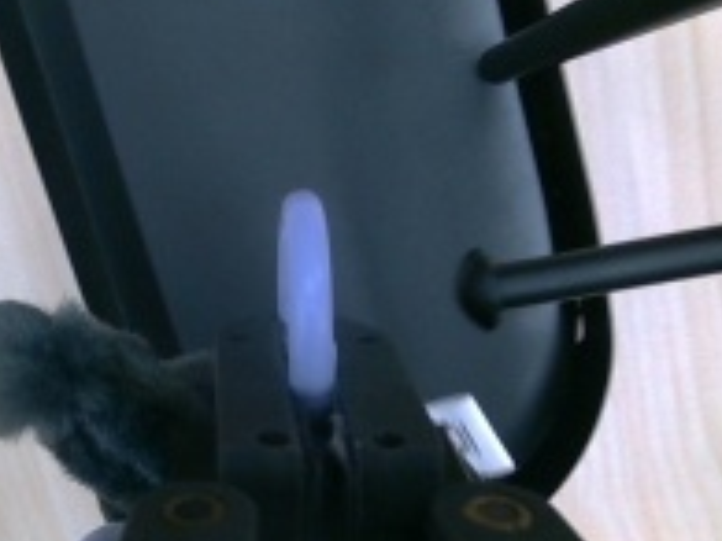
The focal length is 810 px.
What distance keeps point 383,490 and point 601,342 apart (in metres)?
0.202

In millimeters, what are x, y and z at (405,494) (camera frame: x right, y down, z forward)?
(4, 23, 82)

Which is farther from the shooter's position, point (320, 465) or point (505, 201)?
point (505, 201)

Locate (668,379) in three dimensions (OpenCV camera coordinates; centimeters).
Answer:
(10.1, 3.8, 28.9)

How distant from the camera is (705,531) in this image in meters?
0.300

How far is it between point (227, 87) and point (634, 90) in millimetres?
127

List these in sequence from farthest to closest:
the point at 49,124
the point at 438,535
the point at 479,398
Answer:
the point at 479,398, the point at 49,124, the point at 438,535

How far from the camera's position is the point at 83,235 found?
0.267 meters

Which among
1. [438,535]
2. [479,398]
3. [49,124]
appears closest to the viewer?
[438,535]

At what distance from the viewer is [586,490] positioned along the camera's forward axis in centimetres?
29.5

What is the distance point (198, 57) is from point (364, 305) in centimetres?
9.8

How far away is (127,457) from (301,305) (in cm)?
2.9

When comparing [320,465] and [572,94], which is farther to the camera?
[572,94]

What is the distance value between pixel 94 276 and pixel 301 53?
10.1 cm

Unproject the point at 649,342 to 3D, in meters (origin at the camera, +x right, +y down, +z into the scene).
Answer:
(0.094, 0.025, 0.286)

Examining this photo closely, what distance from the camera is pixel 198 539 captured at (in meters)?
0.066

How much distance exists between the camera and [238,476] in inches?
3.08

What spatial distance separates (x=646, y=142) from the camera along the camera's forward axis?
274 millimetres

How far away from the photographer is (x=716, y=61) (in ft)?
0.898

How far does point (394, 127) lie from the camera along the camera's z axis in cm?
26.8

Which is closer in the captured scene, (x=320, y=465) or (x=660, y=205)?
(x=320, y=465)

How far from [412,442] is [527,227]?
0.653 ft

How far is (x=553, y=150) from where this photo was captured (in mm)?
267
